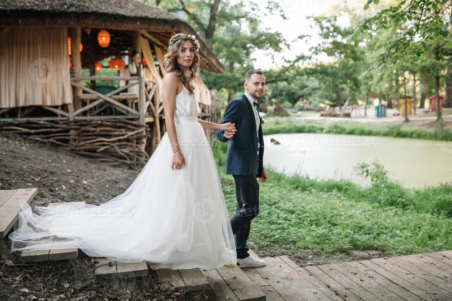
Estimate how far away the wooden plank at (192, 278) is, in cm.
244.3
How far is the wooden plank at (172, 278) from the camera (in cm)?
244.5
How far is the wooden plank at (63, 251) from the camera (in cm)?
239.5
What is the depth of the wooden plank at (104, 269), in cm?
241.6
